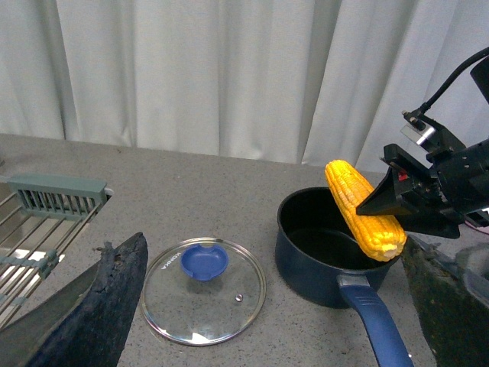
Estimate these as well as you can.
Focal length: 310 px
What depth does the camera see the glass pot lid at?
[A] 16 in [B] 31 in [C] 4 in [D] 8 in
A
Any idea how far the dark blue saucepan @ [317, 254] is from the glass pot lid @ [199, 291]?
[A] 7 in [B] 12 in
A
